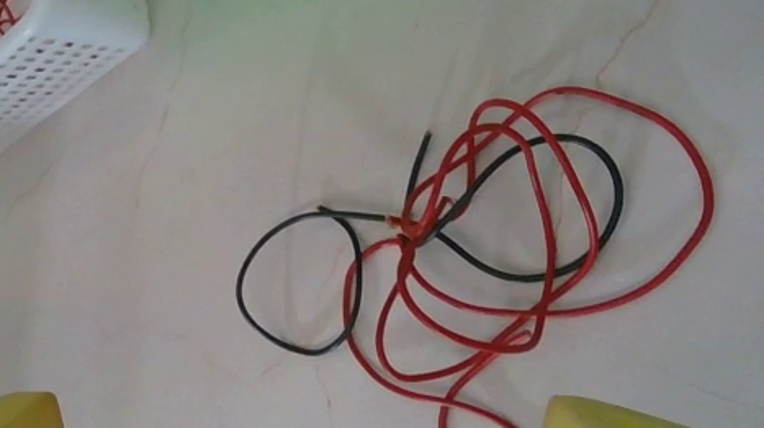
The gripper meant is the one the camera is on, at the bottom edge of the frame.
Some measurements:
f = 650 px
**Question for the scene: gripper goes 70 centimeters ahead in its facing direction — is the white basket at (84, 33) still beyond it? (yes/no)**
No.

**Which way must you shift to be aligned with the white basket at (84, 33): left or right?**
Left.

